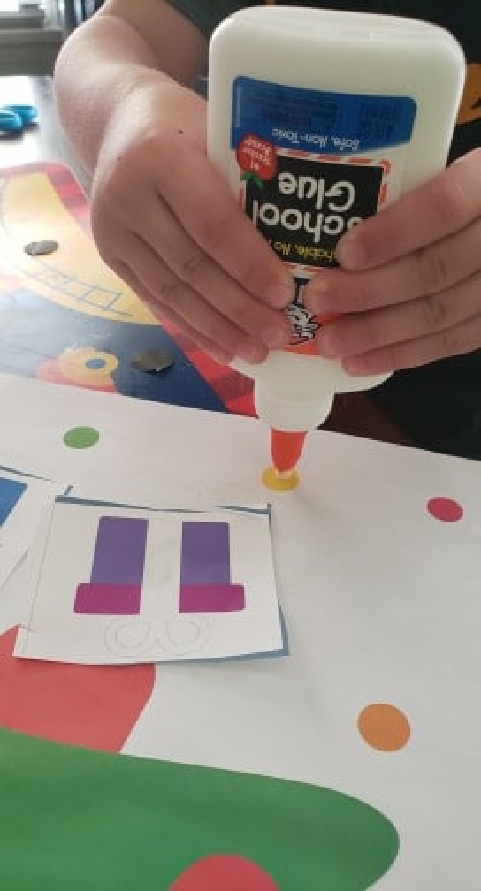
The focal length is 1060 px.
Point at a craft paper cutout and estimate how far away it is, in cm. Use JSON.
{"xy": [149, 587], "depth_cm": 38.8}
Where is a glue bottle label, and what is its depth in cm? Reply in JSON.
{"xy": [315, 172], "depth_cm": 32.3}
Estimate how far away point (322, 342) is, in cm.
35.3
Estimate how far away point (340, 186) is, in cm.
32.5
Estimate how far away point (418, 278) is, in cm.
35.5
